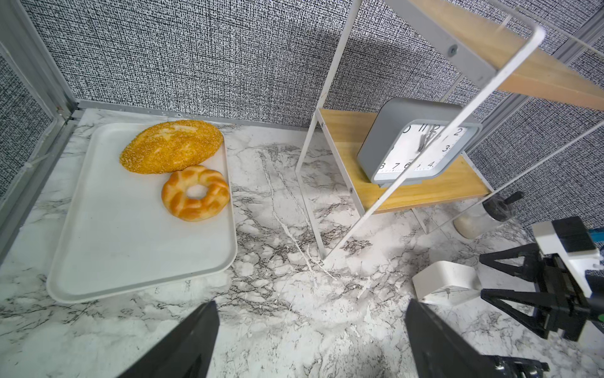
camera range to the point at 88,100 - 17.4 inches
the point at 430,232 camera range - 19.8 inches
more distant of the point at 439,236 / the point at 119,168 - The point at 439,236
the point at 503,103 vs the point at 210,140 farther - The point at 503,103
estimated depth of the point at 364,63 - 20.8 inches
